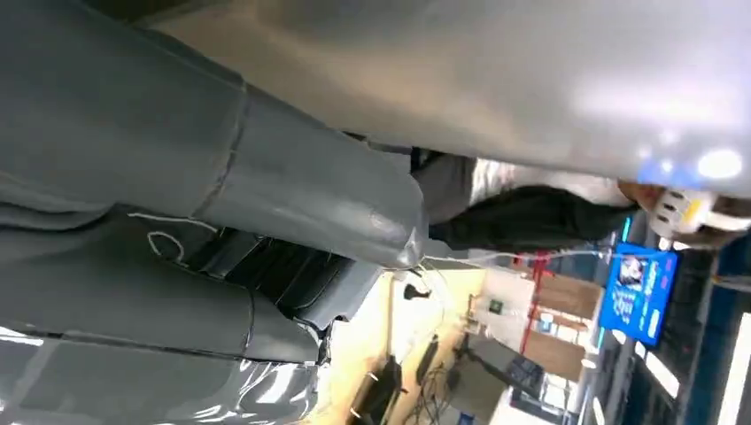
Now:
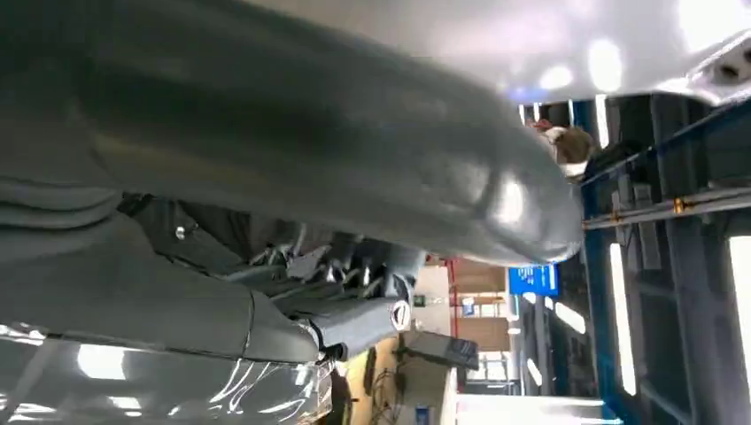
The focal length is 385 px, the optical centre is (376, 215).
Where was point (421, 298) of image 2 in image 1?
[499, 305]
